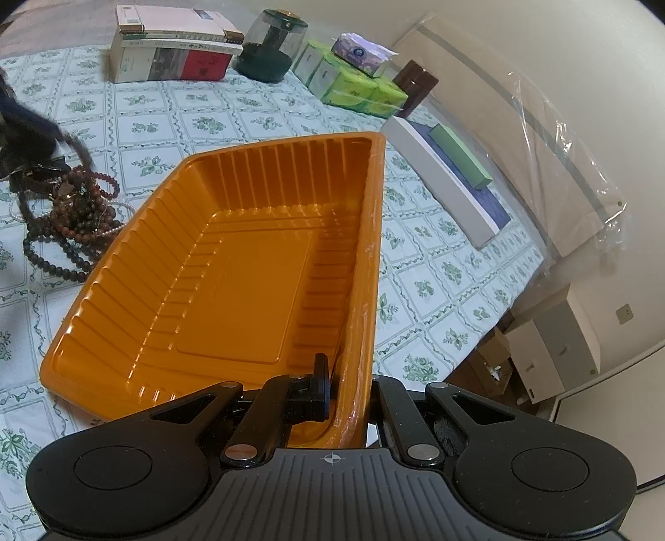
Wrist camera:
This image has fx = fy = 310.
- ok so the spot at (461, 205) and the spot at (503, 326), which one is further away from the camera in this shot
A: the spot at (503, 326) B: the spot at (461, 205)
- A
- Quick one: depth of the spot at (287, 37)?
A: 483 mm B: 895 mm
- A
- depth of the spot at (272, 275)
A: 75 mm B: 225 mm C: 156 mm D: 108 mm
- B
- Give an estimate of the distance between the spot at (272, 275) and the spot at (287, 37).
A: 264 mm B: 573 mm C: 122 mm
- B
- How far from the camera would you say the spot at (191, 64) is?
A: 752 mm B: 220 mm C: 407 mm
- C
